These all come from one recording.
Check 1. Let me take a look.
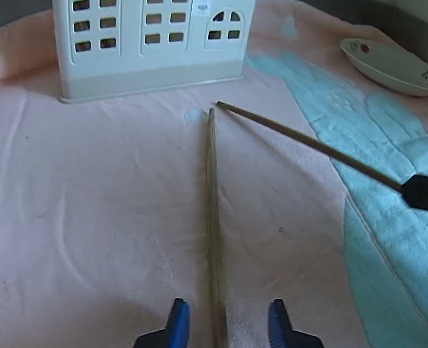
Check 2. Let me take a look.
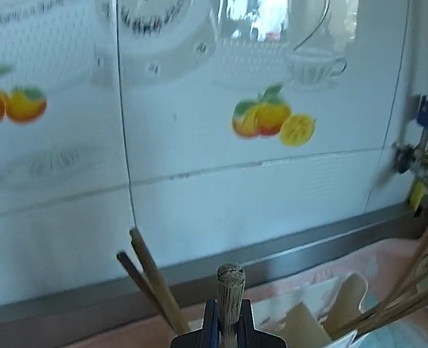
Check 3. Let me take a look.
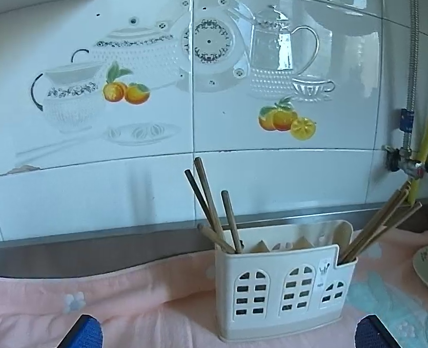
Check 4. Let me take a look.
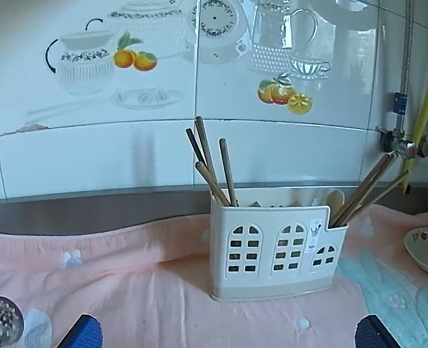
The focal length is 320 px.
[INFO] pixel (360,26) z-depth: 49.2 centimetres
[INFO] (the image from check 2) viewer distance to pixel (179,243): 33.2 centimetres
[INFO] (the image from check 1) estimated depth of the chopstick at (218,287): 14.4 centimetres
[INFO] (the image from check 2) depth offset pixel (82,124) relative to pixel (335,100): -8.6 centimetres
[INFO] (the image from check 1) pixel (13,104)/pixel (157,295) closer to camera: pixel (157,295)
